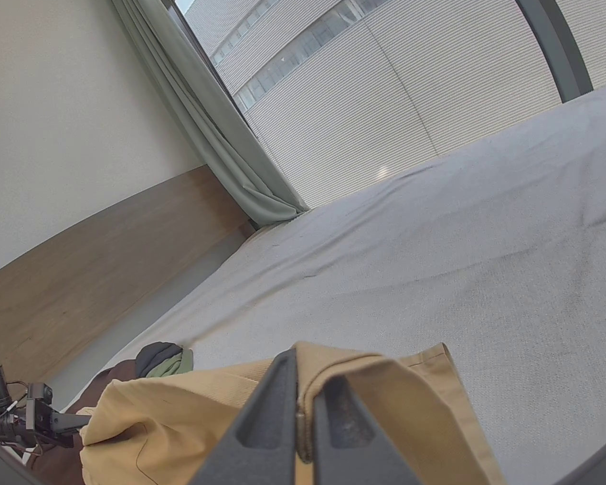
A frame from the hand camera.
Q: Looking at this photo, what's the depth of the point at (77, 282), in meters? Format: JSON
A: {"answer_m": 0.692}
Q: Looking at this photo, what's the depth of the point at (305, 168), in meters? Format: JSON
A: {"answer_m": 1.161}
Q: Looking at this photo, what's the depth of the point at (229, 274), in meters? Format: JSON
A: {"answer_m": 0.864}
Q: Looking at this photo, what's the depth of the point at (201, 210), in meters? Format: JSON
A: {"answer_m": 1.163}
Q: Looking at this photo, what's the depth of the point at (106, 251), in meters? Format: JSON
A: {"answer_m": 0.801}
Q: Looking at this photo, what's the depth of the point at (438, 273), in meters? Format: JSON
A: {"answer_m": 0.309}
